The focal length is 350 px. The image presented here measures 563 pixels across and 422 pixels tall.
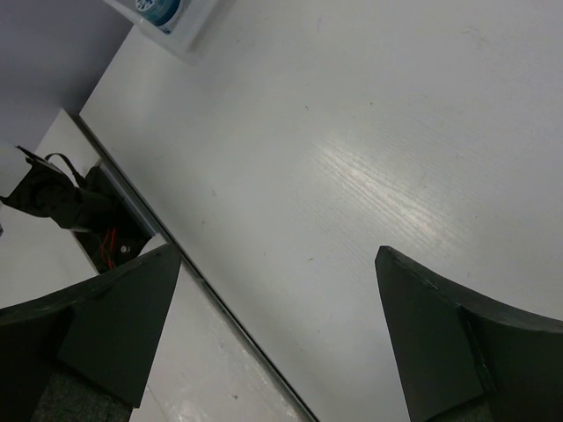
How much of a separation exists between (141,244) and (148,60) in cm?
32.2

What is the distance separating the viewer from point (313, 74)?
41.4 centimetres

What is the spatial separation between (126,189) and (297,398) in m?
0.389

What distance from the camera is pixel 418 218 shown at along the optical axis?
12.72 inches

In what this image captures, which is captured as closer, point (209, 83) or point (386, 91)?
point (386, 91)

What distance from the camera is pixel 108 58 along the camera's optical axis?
667 mm

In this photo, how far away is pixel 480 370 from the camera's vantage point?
68mm

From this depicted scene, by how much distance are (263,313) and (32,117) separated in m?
0.604

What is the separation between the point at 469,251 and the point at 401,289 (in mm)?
217

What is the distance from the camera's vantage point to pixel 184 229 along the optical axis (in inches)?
18.17

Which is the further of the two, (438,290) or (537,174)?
(537,174)

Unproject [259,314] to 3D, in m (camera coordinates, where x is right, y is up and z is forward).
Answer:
(-0.032, -0.117, 0.381)

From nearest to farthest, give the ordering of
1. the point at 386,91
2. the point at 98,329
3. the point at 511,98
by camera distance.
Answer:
1. the point at 98,329
2. the point at 511,98
3. the point at 386,91

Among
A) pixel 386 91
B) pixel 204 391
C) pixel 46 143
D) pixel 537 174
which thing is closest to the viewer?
pixel 537 174

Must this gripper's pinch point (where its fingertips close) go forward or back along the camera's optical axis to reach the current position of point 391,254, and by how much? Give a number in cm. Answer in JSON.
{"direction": "back", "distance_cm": 2.0}

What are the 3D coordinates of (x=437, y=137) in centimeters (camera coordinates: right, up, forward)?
(14.3, 6.8, 33.0)

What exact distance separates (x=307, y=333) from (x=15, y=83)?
65.8 centimetres

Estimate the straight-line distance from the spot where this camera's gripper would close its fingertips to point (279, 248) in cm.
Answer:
23.9

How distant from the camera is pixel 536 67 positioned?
0.302m

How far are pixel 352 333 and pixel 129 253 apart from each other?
331 mm

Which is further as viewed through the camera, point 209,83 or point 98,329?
point 209,83

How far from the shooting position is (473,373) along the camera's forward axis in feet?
0.231

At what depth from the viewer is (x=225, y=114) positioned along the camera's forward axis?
1.540 ft

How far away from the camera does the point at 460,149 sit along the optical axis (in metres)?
0.318

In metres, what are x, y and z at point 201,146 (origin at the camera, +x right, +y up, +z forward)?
(-0.122, 0.086, 0.479)

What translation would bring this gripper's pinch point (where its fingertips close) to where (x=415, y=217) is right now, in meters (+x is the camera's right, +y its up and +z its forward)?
(0.125, 0.011, 0.175)

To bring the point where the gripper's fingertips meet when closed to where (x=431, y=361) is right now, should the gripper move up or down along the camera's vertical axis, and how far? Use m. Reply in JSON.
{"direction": "down", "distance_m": 0.022}
